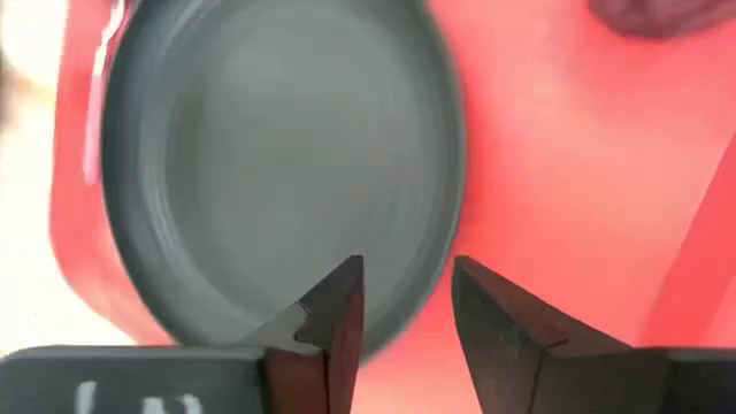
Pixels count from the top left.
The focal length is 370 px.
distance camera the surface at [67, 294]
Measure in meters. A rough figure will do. 0.40
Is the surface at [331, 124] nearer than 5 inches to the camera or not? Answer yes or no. no
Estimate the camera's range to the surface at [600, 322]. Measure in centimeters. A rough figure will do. 16
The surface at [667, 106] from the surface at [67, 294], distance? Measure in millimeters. 530
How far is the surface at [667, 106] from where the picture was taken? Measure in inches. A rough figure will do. 6
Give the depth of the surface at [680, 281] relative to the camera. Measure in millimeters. 145
